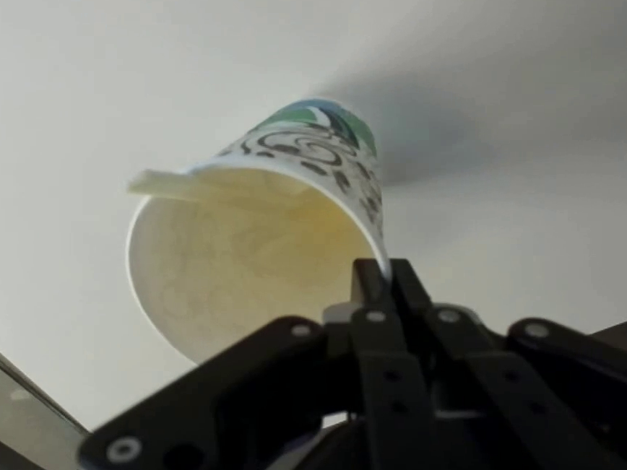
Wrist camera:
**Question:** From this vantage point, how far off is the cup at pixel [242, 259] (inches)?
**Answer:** approx. 8 inches

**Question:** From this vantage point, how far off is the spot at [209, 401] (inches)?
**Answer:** approx. 4 inches

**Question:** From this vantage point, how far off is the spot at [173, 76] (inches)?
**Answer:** approx. 10 inches

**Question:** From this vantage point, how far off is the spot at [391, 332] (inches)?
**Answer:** approx. 5 inches

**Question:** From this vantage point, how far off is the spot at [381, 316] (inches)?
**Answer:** approx. 5 inches

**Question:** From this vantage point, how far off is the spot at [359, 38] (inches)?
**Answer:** approx. 9 inches

